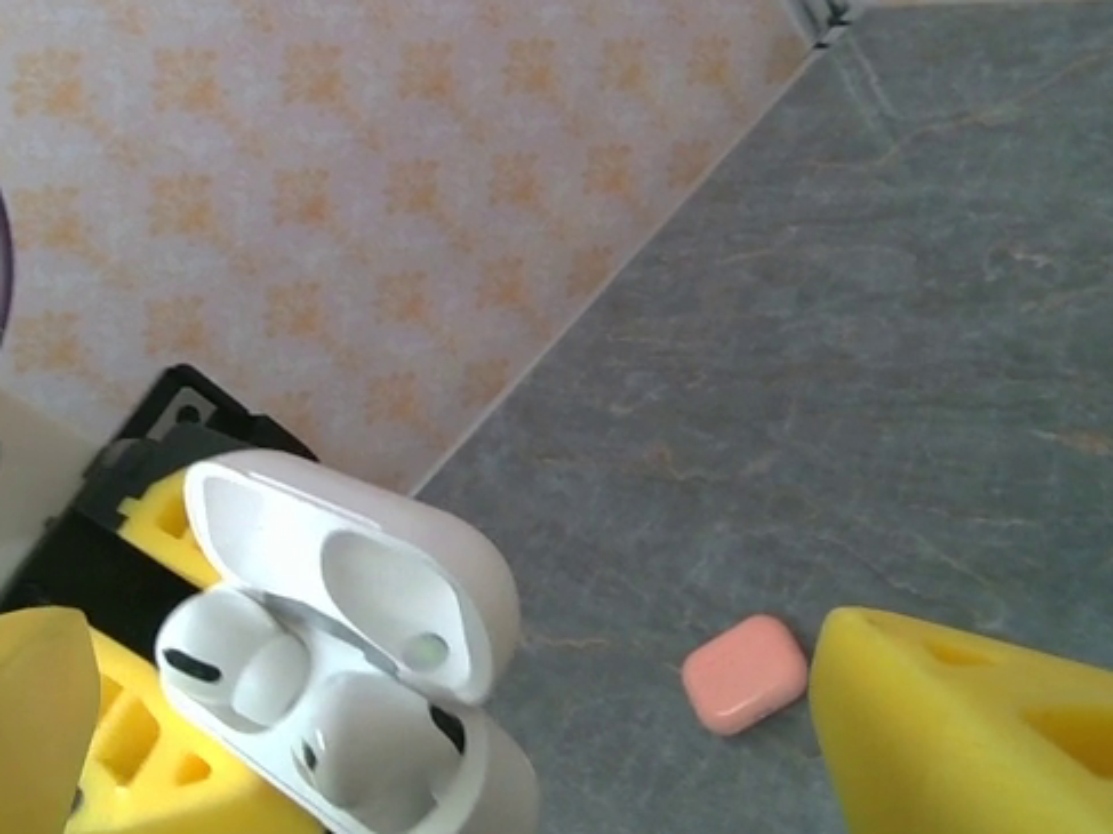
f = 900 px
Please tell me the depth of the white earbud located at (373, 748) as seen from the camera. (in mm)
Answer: Approx. 104 millimetres
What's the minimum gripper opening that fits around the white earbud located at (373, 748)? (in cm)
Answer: Approx. 1.9 centimetres
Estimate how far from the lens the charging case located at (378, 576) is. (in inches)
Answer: Approx. 4.5 inches
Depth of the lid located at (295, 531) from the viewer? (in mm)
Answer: Approx. 121 millimetres
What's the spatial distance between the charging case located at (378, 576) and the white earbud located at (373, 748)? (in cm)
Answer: Approx. 2.0 centimetres
